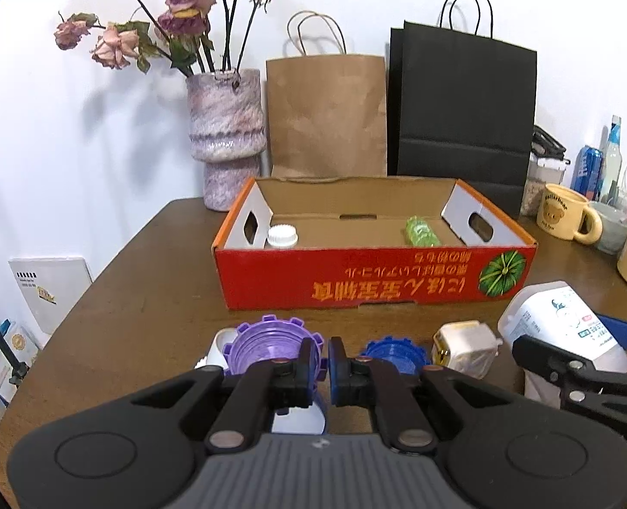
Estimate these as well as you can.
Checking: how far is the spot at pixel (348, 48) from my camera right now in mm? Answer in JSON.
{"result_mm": 495}
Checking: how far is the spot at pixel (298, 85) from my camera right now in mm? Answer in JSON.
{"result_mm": 492}
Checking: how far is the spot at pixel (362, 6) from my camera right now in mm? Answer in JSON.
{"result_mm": 450}
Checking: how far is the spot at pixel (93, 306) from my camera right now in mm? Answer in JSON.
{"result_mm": 313}
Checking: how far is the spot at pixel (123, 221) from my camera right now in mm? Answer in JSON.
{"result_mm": 676}
